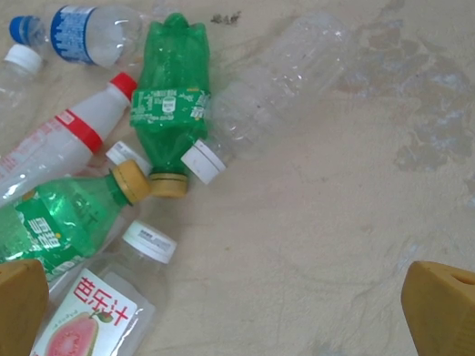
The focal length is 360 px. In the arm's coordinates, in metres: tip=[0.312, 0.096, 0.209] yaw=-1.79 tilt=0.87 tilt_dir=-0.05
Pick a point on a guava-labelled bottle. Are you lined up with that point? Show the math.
Guava-labelled bottle: at (101, 315)
Spot straight below the gripper: (278, 289)
Error right in the image ≈ -0.118 m
Error up in the image ≈ -0.017 m
Image right, in the arm's axes = (cos(yaw), sin(yaw)) = (cos(-1.79), sin(-1.79)) = (-0.217, -0.976)
Image up, in the arm's axes = (-sin(yaw), cos(yaw)) = (0.976, -0.217)
Move = error right * image right + error up * image up = -0.118 * (-0.217, -0.976) + (-0.017) * (0.976, -0.217) = (0.009, 0.119) m
New position = tip + move = (0.312, 0.096) + (0.009, 0.119) = (0.321, 0.215) m
Distance to move = sqrt(0.009^2 + 0.119^2) = 0.119 m
Lined up (within 0.02 m)? 0.119 >= 0.02, so no
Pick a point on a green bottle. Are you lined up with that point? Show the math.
Green bottle: at (169, 101)
Spot straight below the gripper: (278, 289)
Error right in the image ≈ -0.080 m
Error up in the image ≈ 0.148 m
Image right, in the arm's axes = (cos(yaw), sin(yaw)) = (cos(-1.79), sin(-1.79)) = (-0.217, -0.976)
Image up, in the arm's axes = (-sin(yaw), cos(yaw)) = (0.976, -0.217)
Move = error right * image right + error up * image up = -0.080 * (-0.217, -0.976) + 0.148 * (0.976, -0.217) = (0.162, 0.046) m
New position = tip + move = (0.312, 0.096) + (0.162, 0.046) = (0.474, 0.142) m
Distance to move = sqrt(0.162^2 + 0.046^2) = 0.168 m
Lined up (within 0.02 m)? 0.168 >= 0.02, so no
